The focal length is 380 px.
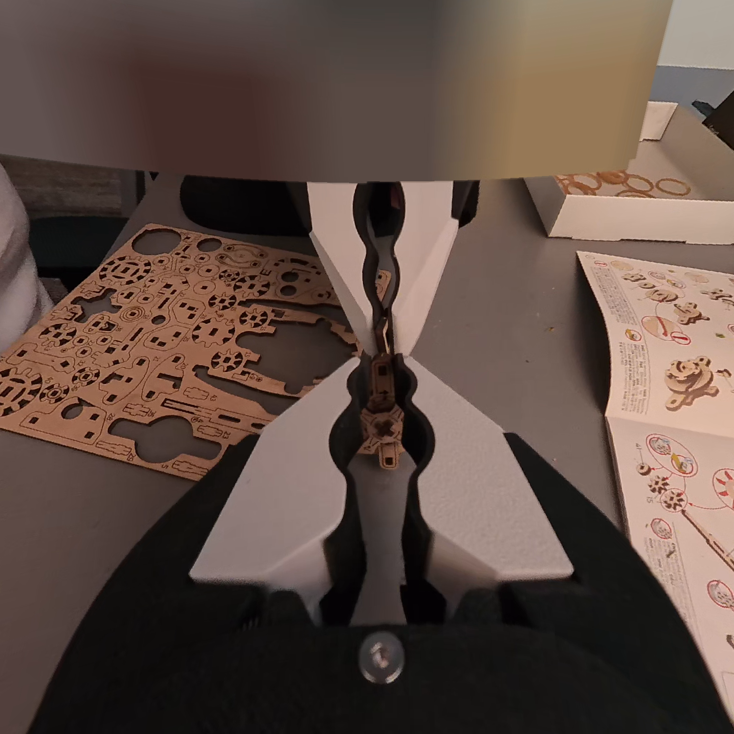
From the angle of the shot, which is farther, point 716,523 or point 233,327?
point 233,327

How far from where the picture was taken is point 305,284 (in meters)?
0.253

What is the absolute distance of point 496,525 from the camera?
0.069 metres

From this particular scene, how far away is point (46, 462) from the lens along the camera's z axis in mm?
179

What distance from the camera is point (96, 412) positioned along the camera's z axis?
0.193 meters

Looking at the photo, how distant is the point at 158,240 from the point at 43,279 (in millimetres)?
285

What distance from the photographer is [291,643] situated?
1.96 inches

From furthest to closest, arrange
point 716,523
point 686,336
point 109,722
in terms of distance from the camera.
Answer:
1. point 686,336
2. point 716,523
3. point 109,722

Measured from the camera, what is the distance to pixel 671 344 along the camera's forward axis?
20.5cm

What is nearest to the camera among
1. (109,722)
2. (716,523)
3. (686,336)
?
(109,722)

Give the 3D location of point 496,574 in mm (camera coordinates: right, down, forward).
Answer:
(22, 35, 60)

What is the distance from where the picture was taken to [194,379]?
205 mm

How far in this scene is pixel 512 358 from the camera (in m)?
0.220

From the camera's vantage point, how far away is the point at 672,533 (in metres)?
0.156

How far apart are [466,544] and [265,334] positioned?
0.185 m

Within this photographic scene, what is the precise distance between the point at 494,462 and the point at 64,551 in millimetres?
173

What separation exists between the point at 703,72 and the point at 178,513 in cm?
82.9

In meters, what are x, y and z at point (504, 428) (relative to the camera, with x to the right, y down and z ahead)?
(0.071, 0.032, 0.191)

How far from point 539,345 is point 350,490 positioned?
186 mm

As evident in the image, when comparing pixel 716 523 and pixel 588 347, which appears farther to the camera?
pixel 588 347

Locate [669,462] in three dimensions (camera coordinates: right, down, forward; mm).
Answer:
(147, 47, 176)

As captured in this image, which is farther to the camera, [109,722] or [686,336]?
[686,336]

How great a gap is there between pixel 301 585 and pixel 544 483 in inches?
2.05
